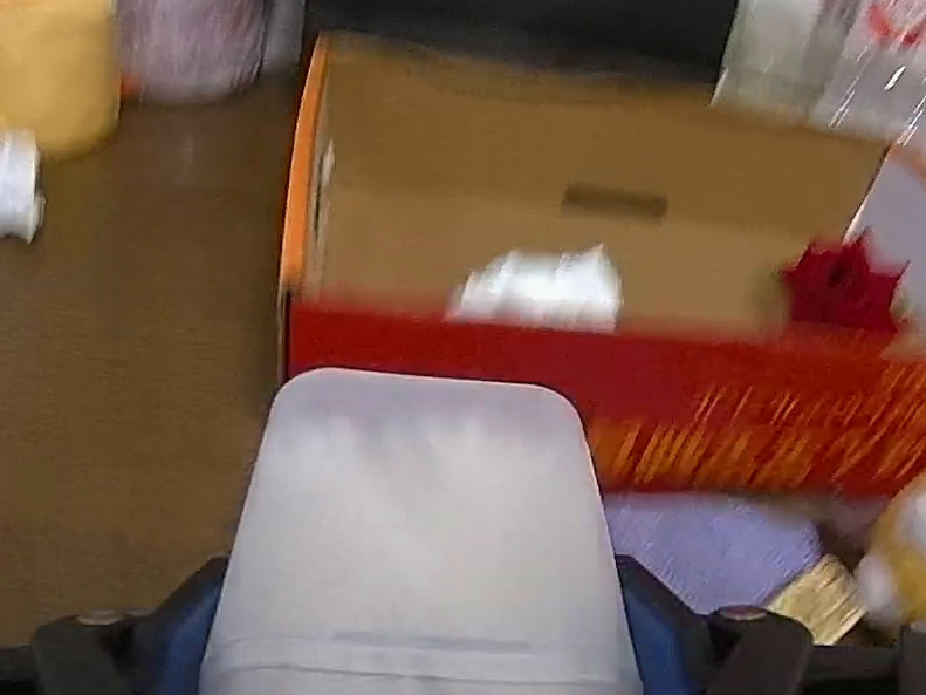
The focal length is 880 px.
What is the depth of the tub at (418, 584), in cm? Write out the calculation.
Actual size: about 5.8 cm
Edge pixels: (220, 600), (623, 606)
Size in the image = sqrt((623 - 220)^2 + (606 - 600)^2) = 403 px
Distance = focal length * actual size / size in the image = 880 * 5.8 / 403 = 12.7 cm
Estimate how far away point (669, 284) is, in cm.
40.0
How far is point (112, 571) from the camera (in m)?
0.227
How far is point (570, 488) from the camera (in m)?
0.143
